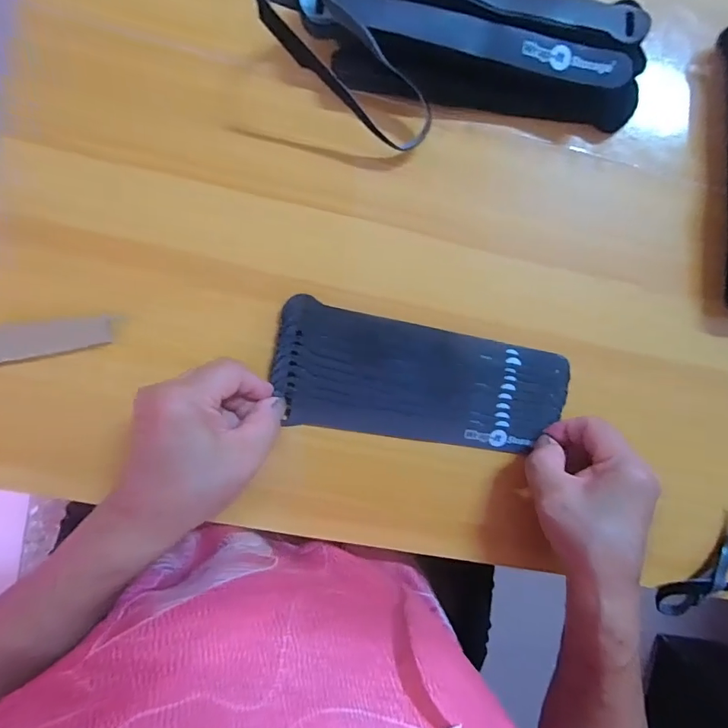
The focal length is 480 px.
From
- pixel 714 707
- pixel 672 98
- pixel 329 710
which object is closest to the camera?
pixel 329 710

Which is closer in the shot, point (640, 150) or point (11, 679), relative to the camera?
point (11, 679)

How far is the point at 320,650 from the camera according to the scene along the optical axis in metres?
0.23

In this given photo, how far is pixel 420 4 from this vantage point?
0.948ft

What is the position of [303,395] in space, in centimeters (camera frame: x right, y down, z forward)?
(-3.9, 2.1, 32.6)

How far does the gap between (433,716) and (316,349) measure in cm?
21.4

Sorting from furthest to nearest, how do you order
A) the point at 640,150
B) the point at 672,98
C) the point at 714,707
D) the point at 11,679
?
1. the point at 714,707
2. the point at 672,98
3. the point at 640,150
4. the point at 11,679

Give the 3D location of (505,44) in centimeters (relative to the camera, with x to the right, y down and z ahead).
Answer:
(8.6, -19.3, 29.2)

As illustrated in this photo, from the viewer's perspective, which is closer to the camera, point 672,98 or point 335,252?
point 335,252

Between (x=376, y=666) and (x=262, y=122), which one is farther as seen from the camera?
(x=262, y=122)

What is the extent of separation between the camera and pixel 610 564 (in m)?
0.26

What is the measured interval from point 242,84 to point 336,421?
0.23 m

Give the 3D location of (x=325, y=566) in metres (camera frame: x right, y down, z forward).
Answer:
(-0.025, 0.134, 0.318)

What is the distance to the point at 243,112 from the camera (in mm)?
328

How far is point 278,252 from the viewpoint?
0.34m

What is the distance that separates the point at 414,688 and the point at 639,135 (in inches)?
14.55

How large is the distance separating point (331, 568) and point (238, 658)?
0.359 ft

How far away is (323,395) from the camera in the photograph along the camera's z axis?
1.078 feet

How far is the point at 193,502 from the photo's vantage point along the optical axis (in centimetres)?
26.7

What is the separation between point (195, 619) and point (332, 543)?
13.7cm

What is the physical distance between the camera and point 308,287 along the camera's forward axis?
35.1 centimetres

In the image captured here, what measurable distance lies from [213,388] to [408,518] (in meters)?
0.18

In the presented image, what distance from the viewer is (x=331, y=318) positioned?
32.6cm
